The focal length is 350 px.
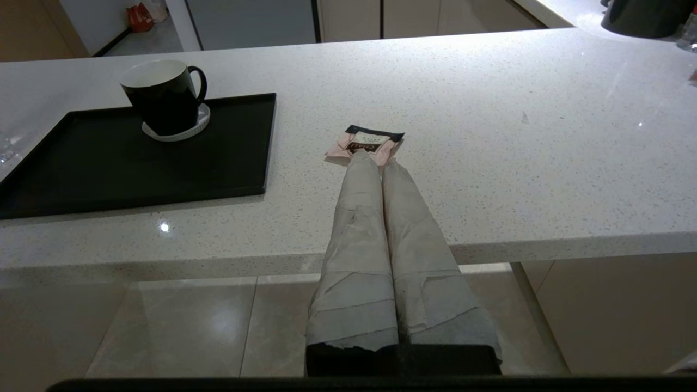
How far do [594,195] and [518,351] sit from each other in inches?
34.03

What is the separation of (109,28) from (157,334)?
274.0 centimetres

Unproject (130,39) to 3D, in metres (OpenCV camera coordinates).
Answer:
(-1.829, -1.322, 2.907)

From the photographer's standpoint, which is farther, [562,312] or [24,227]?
[562,312]

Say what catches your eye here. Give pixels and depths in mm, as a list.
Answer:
- sachet [366, 143]: 487 mm

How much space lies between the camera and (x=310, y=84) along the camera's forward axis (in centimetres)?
63.7

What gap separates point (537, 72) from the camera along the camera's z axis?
0.616 metres

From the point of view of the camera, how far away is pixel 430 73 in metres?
0.638

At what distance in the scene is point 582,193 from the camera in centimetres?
40.5

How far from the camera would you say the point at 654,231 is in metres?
0.363

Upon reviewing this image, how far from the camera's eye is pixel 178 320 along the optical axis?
1.235 meters

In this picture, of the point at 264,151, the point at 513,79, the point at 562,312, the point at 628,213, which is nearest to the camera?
the point at 628,213

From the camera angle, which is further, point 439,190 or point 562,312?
point 562,312

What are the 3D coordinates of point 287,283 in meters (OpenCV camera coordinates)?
(-0.229, 0.315, 1.293)

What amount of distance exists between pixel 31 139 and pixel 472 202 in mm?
667

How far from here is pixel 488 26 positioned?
131.9 cm

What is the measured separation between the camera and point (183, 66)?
0.489m

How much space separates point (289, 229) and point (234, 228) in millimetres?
65
